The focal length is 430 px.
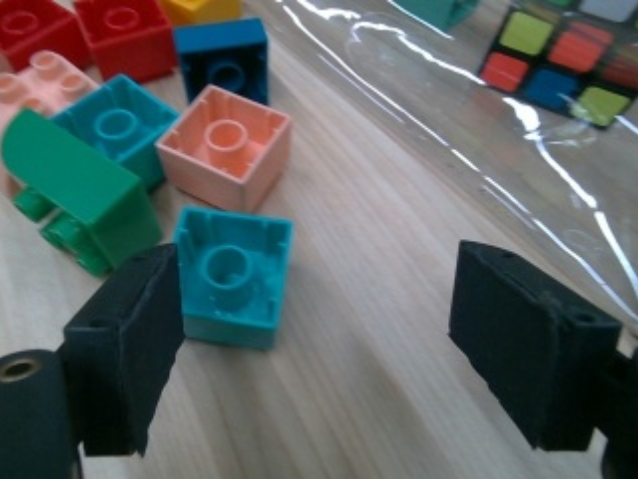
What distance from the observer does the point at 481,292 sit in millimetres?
88

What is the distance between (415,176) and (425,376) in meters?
0.073

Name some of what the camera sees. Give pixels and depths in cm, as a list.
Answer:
- colour cube (579, 60): 16.6 cm
- teal brick (232, 272): 12.2 cm

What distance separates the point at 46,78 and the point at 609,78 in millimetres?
203

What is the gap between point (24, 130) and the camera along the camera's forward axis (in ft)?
0.391

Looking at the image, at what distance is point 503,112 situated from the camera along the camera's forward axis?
0.185 meters

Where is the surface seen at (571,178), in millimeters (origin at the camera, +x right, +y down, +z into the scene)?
(94, -23, 170)

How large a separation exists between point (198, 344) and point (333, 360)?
0.131ft

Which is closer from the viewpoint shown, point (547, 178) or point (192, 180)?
point (192, 180)

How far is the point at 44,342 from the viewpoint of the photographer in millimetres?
120

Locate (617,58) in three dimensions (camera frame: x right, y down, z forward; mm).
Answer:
(103, -63, 160)

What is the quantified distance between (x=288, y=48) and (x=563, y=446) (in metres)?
0.177

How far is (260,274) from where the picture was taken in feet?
0.396

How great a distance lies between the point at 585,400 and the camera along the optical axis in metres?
0.071

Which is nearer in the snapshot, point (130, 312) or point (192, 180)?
point (130, 312)

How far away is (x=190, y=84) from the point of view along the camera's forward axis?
0.155 metres

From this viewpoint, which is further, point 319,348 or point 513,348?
point 319,348

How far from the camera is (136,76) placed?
169mm
